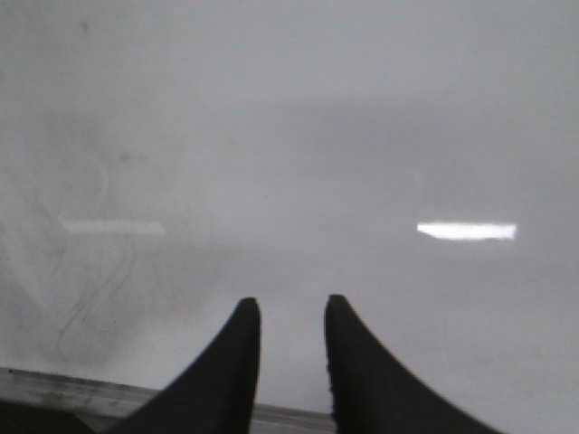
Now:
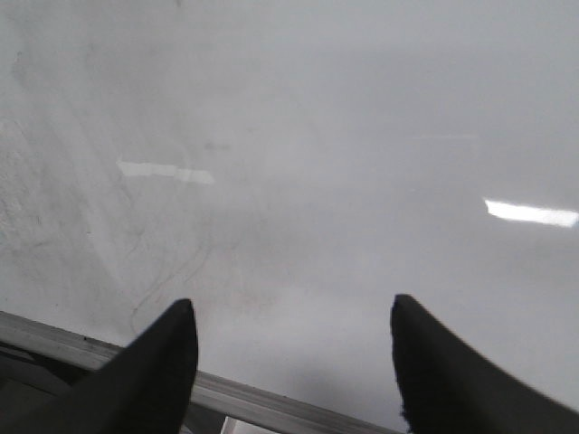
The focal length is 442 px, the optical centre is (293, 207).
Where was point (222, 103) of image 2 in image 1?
[134, 115]
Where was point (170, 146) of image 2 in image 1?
[86, 162]
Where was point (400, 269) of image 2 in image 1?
[315, 253]
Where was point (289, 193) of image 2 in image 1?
[207, 195]
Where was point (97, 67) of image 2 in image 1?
[7, 92]
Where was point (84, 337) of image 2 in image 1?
[9, 370]
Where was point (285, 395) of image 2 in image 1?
hidden
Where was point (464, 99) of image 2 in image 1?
[351, 92]
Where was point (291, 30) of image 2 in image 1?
[193, 42]
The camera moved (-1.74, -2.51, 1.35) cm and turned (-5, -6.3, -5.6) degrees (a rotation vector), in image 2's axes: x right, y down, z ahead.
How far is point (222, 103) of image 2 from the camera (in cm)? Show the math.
Match in image 1: (134, 115)
Lens distortion: small
Corrected for the turn = (134, 115) rotated by (5, 6.3, 5.6) degrees = (195, 65)
Disparity in y = 65 - 103 = -38 px
Pixels from centre = 65 - 207 = -142 px
Depth = (focal length * move down - pixels from centre * move ahead) / disparity = (442 * (-2.51) - (-142) * 1.35) / (-38) = (-1109.42 - (-191.7)) / (-38) = -917.72 / (-38) = 24.2 cm
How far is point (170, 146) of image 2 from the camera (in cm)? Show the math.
Match in image 1: (86, 162)
Lens distortion: small
Corrected for the turn = (86, 162) rotated by (5, 6.3, 5.6) degrees = (147, 108)
Disparity in y = 108 - 146 = -38 px
Pixels from centre = 108 - 207 = -99 px
Depth = (focal length * move down - pixels from centre * move ahead) / disparity = (442 * (-2.51) - (-99) * 1.35) / (-38) = (-1109.42 - (-133.65)) / (-38) = -975.77 / (-38) = 25.7 cm
